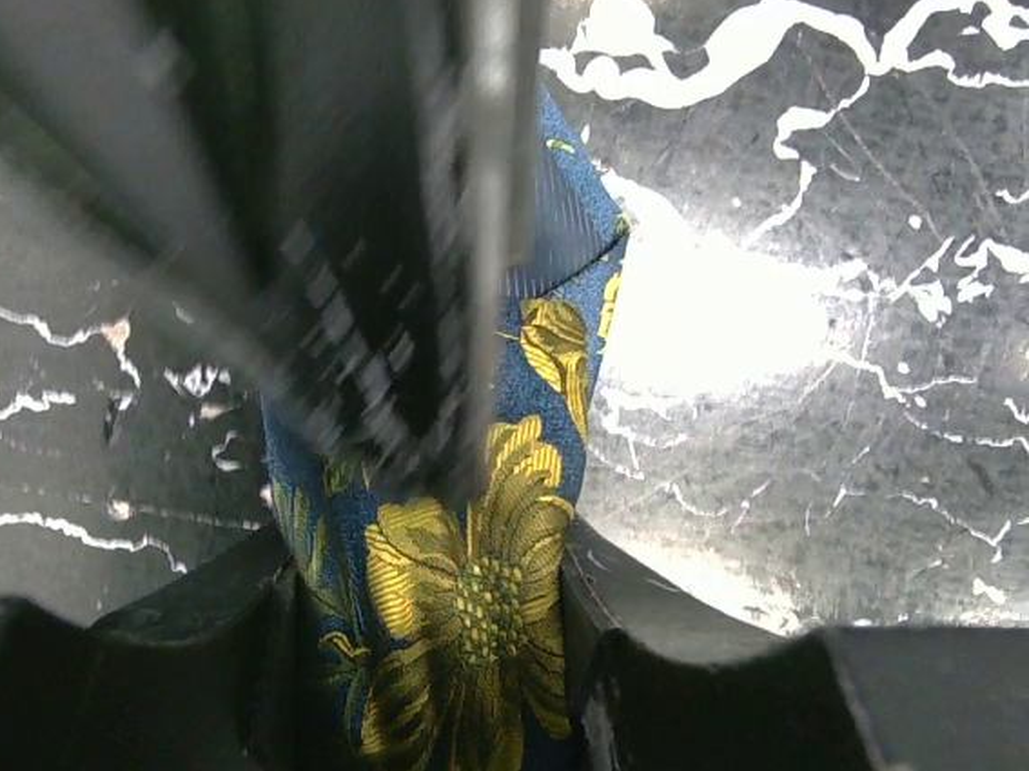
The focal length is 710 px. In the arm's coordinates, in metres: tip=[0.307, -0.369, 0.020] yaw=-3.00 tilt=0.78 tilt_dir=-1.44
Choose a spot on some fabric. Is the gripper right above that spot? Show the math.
Fabric: pixel (434, 717)
Spot straight below the gripper: (441, 493)
Offset right in the picture ≈ -0.001 m
Offset up in the picture ≈ -0.021 m
Picture right, in the arm's axes = (cos(yaw), sin(yaw)) = (cos(-3.00), sin(-3.00)) = (-0.990, -0.141)
Picture up, in the arm's axes = (-sin(yaw), cos(yaw)) = (0.141, -0.990)
Move = offset right × picture right + offset up × picture up = -0.001 × (-0.990, -0.141) + (-0.021) × (0.141, -0.990) = (-0.002, 0.021) m
Target = tip + move = (0.307, -0.369) + (-0.002, 0.021) = (0.305, -0.348) m
Distance to move = √((-0.002)² + 0.021²) = 0.021 m
Lined up (within 0.02 m)? 0.021 ≥ 0.02, so no
